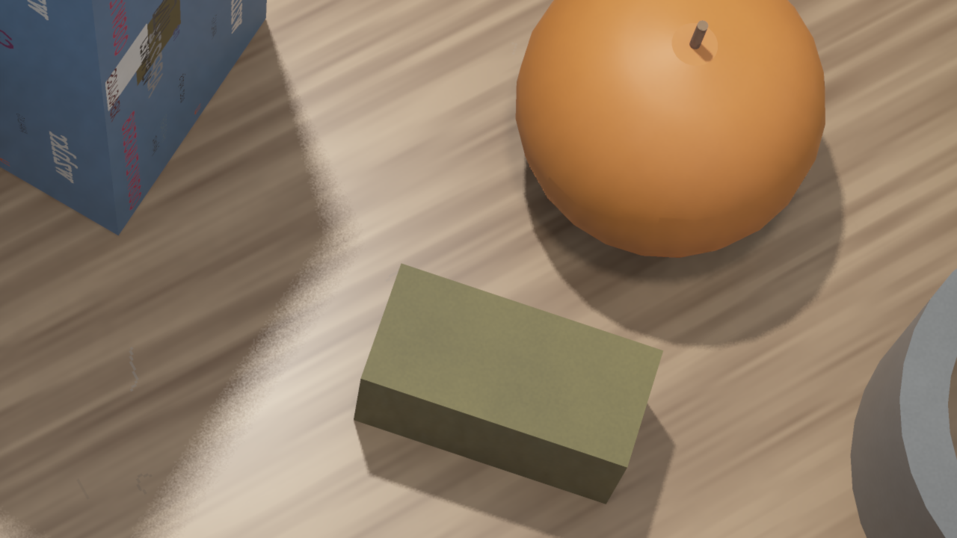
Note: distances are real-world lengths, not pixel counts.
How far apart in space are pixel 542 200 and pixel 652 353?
0.064 m

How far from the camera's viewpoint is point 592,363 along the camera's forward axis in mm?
585

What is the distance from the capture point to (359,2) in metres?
0.647

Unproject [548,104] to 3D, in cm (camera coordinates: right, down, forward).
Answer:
(1.6, -3.8, 58.7)

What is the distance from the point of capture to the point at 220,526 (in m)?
0.599

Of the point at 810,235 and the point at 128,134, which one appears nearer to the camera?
the point at 128,134

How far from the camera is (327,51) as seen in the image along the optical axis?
642 mm

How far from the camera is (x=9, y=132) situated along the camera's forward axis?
23.42 inches

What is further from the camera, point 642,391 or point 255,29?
point 255,29

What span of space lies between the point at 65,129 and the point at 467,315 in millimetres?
100

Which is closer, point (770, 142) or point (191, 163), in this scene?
point (770, 142)

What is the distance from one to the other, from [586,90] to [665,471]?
0.320 ft

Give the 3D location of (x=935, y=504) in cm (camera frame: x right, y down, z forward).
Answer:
(10.1, 5.2, 56.7)

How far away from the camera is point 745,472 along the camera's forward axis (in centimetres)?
61.6

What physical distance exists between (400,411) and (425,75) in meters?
0.096

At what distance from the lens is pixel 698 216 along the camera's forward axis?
585 mm

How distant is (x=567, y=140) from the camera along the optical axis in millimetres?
585
